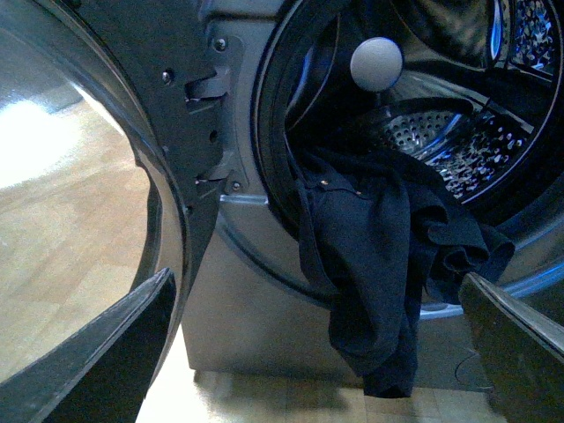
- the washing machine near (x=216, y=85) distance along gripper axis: 26 centimetres
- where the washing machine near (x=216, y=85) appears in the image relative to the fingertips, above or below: Above
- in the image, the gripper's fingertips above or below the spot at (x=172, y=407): Above
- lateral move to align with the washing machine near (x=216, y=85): Left: 7 centimetres
